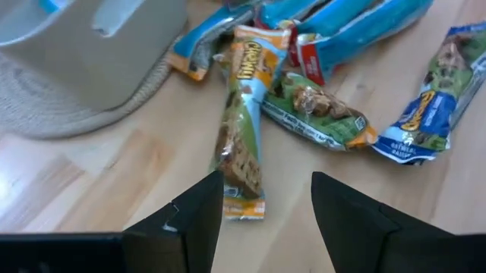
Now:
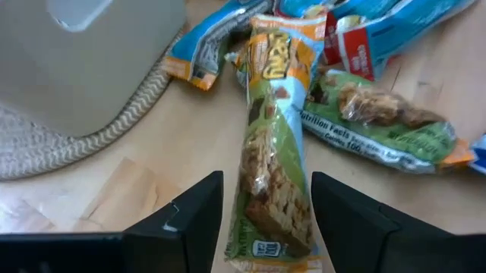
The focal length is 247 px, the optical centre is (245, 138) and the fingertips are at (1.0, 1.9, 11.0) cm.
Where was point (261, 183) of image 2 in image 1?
[228, 150]
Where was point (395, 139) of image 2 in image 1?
[324, 126]
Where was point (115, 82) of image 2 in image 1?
[130, 71]
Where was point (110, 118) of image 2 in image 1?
[125, 98]
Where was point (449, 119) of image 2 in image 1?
[365, 114]
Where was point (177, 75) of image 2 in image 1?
[177, 67]
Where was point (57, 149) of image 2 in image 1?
[85, 118]
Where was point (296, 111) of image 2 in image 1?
[255, 103]
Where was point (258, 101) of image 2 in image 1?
[232, 93]
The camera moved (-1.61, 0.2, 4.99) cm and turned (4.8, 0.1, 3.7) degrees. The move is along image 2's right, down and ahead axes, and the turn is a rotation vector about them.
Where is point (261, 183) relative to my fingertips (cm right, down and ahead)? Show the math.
In image 1: (228, 150)
Lens distortion: small
With the camera's turn undone = (228, 150) rotated by (-4.8, -0.1, -3.7) degrees = (229, 172)
Shift in x = 229 - 261 = -32 px
Pixels from centre = 229 - 245 = -16 px
Depth = (focal length * move right - pixels from centre * move ahead) / shift = (247 * (-1.61) - (-16) * 4.99) / (-32) = (-397.67 - (-79.84)) / (-32) = -317.83 / (-32) = 9.9 cm
Right of the camera = (x - centre x) * depth / focal length = (261 - 245) * 9.9 / 247 = 0.6 cm
Down from the camera = (y - centre y) * depth / focal length = (183 - 138) * 9.9 / 247 = 1.8 cm
Offset = (right, down, depth) - fingertips = (0.6, 1.8, 9.9) - (1.0, 1.9, 11.0) = (-0.4, -0.1, -1.1) cm
Between the fingers? yes
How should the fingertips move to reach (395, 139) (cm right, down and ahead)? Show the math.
In image 1: (324, 126)
Lens distortion: small
With the camera's turn undone = (324, 126) rotated by (-4.8, -0.1, -3.7) degrees = (323, 142)
Shift in x = 323 - 395 = -72 px
Pixels from centre = 323 - 245 = 78 px
Depth = (focal length * move right - pixels from centre * move ahead) / shift = (247 * (-1.61) - 78 * 4.99) / (-72) = (-397.67 - 389.22) / (-72) = -786.89 / (-72) = 10.9 cm
Right of the camera = (x - centre x) * depth / focal length = (395 - 245) * 10.9 / 247 = 6.6 cm
Down from the camera = (y - centre y) * depth / focal length = (139 - 138) * 10.9 / 247 = 0.0 cm
Offset = (right, down, depth) - fingertips = (6.6, 0.0, 10.9) - (1.0, 1.9, 11.0) = (5.6, -1.9, -0.1) cm
Between the fingers? no
